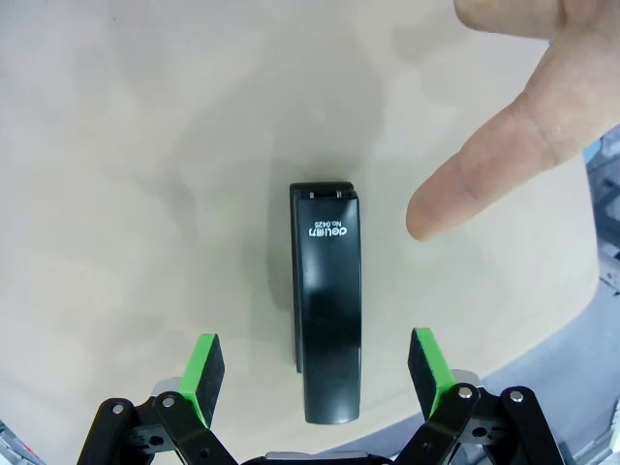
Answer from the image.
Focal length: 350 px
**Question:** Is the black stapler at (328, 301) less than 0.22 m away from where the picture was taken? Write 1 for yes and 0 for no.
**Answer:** 1

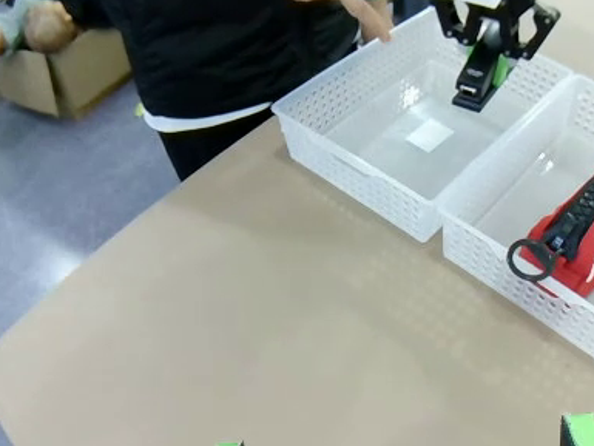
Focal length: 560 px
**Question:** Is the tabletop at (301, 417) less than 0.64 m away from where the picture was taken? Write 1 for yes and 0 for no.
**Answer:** 1

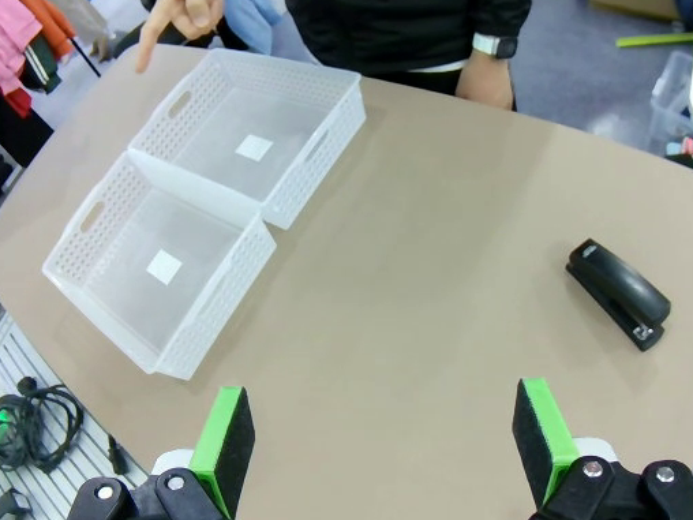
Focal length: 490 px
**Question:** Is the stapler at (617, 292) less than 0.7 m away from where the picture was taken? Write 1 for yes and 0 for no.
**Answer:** 1

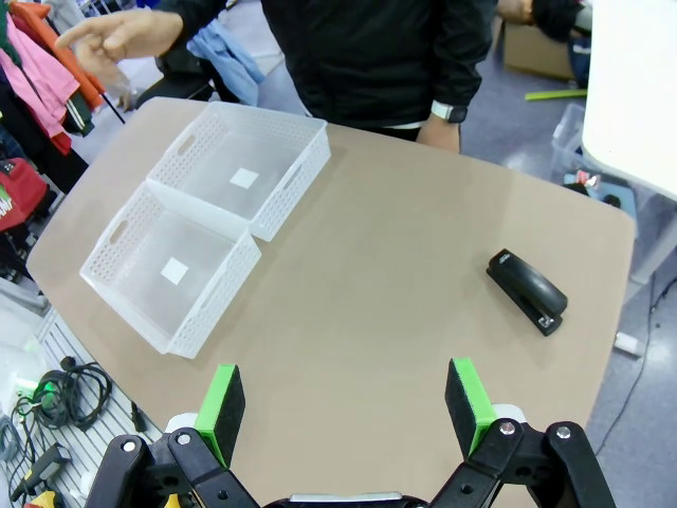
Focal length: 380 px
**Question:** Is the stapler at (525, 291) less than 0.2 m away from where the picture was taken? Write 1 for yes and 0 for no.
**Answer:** 0

